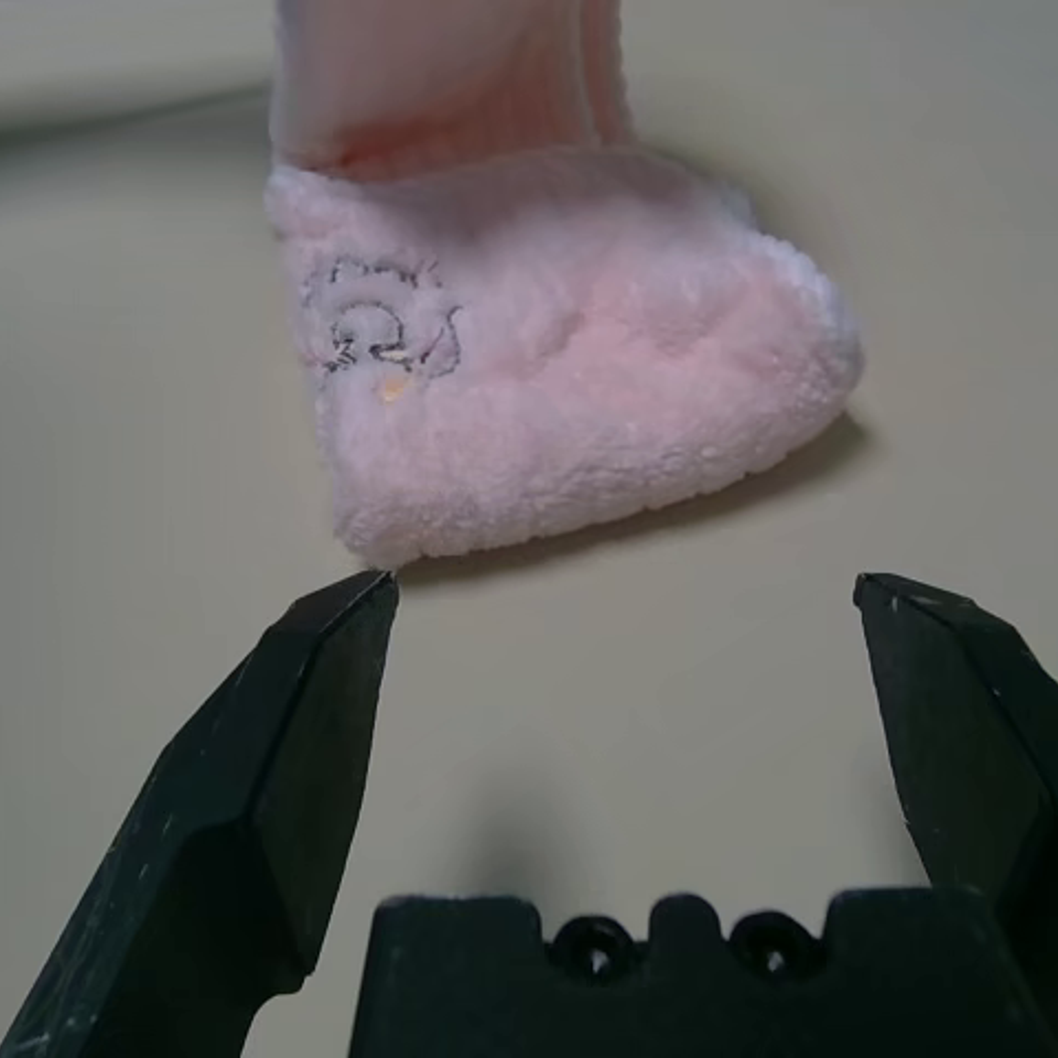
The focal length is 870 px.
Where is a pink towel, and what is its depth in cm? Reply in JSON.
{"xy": [556, 336], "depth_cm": 22.7}
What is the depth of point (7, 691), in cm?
17.5
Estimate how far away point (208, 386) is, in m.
0.237
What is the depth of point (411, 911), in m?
0.063
